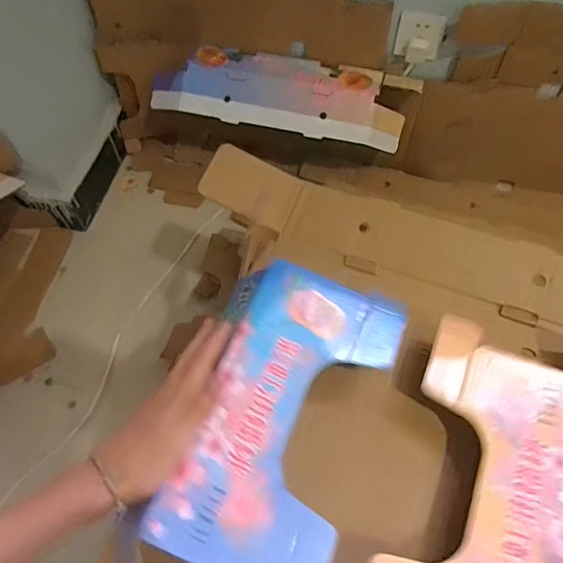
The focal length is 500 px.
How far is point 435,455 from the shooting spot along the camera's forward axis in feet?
1.403

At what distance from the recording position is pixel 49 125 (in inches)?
41.90

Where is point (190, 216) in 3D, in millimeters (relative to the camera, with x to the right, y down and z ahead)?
(-204, -145, 1112)

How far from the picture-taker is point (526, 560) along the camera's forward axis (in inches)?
13.68

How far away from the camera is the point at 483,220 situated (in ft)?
3.527

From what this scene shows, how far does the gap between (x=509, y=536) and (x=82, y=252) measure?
0.954 meters

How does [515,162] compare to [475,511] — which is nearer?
[475,511]

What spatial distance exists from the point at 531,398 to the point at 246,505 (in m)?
0.245

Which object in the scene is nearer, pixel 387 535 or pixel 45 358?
pixel 387 535

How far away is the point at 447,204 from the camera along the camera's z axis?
1118 mm

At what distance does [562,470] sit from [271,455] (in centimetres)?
22.1

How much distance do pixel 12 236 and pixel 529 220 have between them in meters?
1.090

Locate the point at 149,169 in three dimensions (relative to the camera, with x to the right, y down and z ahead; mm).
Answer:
(-321, -273, 1208)

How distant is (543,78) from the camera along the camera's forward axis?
962mm

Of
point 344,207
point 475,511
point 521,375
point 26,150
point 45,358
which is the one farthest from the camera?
point 26,150

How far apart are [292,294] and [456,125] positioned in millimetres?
804

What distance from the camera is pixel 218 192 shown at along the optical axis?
585mm

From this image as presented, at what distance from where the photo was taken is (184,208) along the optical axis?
1.130 m

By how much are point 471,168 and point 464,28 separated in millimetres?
315

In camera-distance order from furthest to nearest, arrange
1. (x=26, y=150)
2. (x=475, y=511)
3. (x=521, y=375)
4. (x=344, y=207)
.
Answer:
(x=26, y=150) > (x=344, y=207) > (x=521, y=375) > (x=475, y=511)

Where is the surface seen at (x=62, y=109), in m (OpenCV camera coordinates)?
(-0.477, -0.374, 1.077)

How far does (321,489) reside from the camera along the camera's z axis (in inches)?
16.52
